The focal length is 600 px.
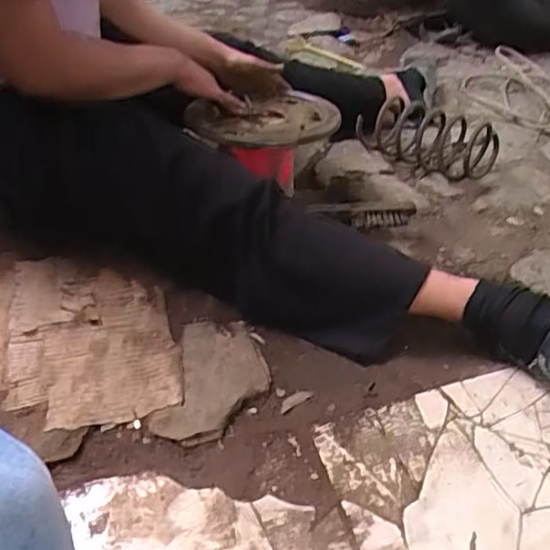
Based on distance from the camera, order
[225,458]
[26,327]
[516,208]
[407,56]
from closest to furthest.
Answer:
[225,458] < [26,327] < [516,208] < [407,56]

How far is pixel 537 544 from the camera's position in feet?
2.250

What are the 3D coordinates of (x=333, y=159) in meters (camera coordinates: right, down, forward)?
(0.132, -0.262, 1.365)

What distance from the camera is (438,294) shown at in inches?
34.13

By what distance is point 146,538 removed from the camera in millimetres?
712

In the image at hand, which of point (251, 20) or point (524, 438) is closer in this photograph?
point (524, 438)

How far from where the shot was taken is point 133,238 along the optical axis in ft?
3.392

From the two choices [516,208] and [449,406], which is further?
[516,208]

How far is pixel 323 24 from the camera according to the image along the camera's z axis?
187.1 cm

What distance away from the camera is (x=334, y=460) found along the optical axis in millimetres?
787

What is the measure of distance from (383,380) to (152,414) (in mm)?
332

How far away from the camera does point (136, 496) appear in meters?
0.756

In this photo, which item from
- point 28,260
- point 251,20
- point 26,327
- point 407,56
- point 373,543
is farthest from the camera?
point 251,20

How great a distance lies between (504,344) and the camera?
2.822 feet

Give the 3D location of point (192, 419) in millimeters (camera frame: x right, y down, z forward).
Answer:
(-112, 196, 819)

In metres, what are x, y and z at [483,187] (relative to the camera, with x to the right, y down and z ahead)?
(0.425, -0.178, 1.224)

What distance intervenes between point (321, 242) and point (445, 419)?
37.9 centimetres

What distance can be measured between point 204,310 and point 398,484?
0.409m

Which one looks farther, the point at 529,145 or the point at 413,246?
the point at 529,145

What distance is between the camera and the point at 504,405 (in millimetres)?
836

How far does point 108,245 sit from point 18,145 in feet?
0.769

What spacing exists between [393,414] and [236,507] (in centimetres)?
24.9

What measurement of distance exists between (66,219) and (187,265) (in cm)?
21.7
